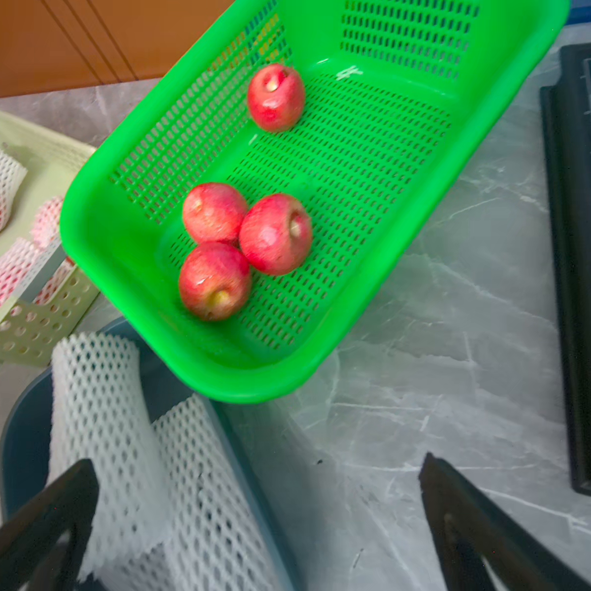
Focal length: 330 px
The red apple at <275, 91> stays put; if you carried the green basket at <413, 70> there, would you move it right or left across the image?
left

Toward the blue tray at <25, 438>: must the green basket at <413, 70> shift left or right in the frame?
left

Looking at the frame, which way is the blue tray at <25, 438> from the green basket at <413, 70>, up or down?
down

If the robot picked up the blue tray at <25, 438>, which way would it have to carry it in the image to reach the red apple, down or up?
up

